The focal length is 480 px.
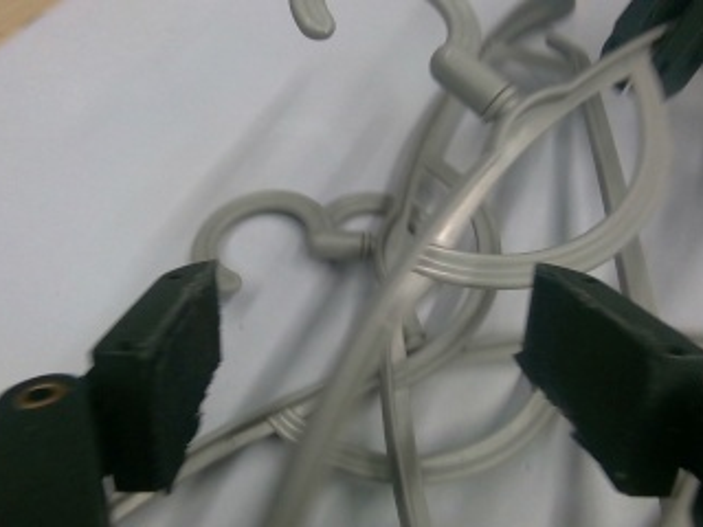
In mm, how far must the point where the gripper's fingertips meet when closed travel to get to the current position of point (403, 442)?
75

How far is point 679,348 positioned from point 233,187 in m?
0.212

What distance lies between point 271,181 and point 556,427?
0.572ft

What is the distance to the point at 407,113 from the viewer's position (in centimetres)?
28.0

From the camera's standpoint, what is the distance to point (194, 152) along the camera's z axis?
0.258 metres

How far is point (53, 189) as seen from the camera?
0.795 ft

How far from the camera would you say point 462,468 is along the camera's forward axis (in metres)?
0.167

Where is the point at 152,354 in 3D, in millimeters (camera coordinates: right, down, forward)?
(-29, 13, 68)

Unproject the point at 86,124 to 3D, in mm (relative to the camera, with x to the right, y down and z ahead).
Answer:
(-153, -80, 267)

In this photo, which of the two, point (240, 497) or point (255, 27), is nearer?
point (240, 497)

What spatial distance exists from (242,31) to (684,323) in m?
0.303

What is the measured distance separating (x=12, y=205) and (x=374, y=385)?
0.205 meters

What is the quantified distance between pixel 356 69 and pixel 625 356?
26.3 cm

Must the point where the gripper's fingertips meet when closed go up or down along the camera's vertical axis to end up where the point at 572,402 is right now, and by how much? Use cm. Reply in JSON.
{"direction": "down", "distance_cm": 1.8}

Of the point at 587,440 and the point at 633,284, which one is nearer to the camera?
the point at 587,440

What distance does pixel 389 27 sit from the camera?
1.057 feet

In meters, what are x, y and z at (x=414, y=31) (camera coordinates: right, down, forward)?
(0.041, -0.155, 0.320)

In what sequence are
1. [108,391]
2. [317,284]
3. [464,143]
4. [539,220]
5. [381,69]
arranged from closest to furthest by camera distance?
[108,391]
[317,284]
[539,220]
[464,143]
[381,69]

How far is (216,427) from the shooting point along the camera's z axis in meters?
0.185

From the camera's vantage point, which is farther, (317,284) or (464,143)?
(464,143)

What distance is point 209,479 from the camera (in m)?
0.175

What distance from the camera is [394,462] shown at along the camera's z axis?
0.163m

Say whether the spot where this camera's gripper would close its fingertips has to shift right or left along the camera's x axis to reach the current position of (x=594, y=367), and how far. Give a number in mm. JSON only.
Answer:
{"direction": "right", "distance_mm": 37}

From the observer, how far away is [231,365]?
0.198m

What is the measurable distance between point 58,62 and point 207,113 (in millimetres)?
112

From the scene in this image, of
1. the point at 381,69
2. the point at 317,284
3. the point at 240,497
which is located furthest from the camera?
the point at 381,69

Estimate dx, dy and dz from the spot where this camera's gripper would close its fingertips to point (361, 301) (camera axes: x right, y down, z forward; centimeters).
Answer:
(-0.1, 1.0, 10.2)
